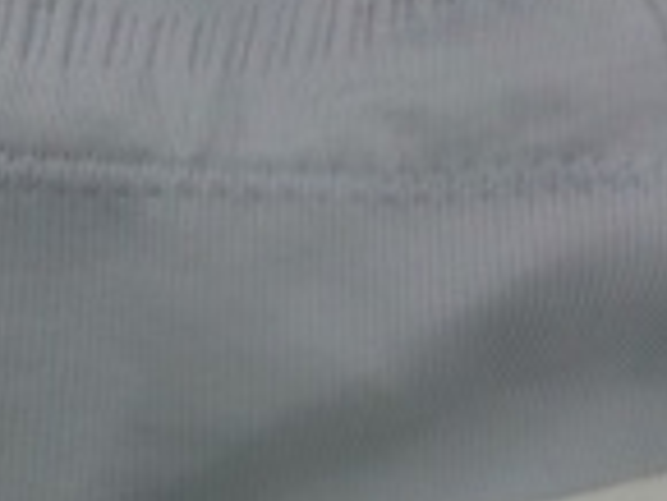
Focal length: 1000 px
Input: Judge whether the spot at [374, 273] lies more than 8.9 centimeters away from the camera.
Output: yes
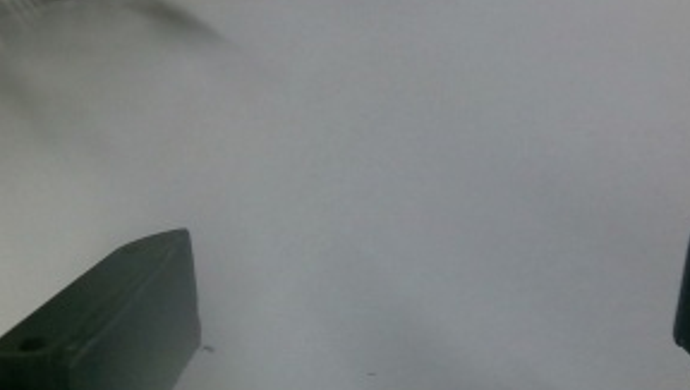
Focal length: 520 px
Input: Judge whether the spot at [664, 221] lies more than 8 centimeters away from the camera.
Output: yes
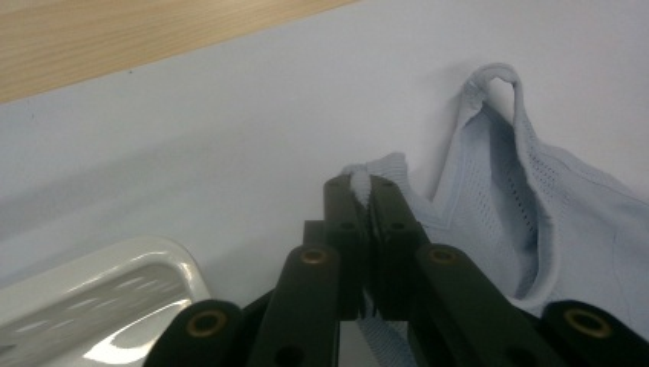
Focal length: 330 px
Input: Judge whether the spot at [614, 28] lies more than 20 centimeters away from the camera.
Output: yes
